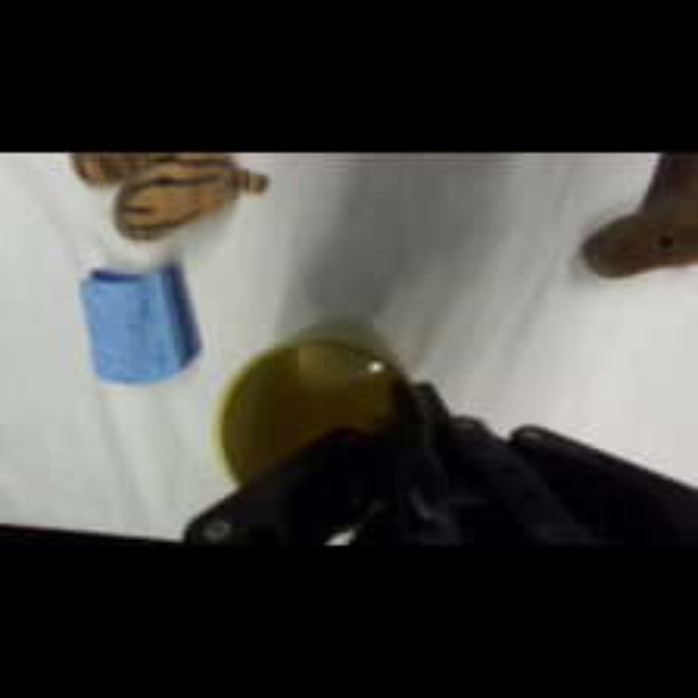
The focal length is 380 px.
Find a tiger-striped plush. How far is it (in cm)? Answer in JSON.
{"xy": [163, 191], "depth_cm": 20.3}
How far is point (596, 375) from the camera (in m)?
0.316
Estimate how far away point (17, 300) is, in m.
0.282
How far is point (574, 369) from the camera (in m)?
0.314
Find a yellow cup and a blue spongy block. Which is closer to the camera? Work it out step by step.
Yellow cup: pixel (263, 419), depth ≈ 17.2 cm
Blue spongy block: pixel (141, 328), depth ≈ 25.1 cm
Depths: 17.2 < 25.1
Answer: yellow cup
